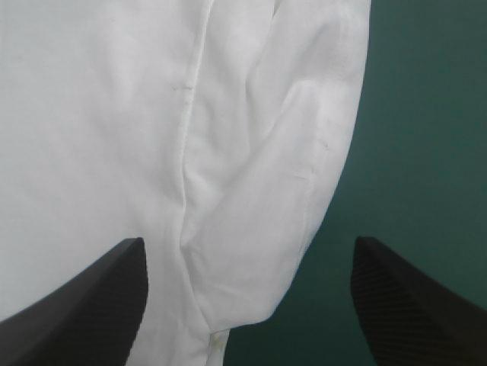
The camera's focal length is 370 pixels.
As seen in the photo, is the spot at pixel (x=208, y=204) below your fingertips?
no
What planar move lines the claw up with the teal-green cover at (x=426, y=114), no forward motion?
right by 101 millimetres, up by 25 millimetres
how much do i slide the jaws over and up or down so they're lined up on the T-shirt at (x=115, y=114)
left by 75 millimetres, up by 24 millimetres
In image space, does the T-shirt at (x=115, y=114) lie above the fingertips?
yes
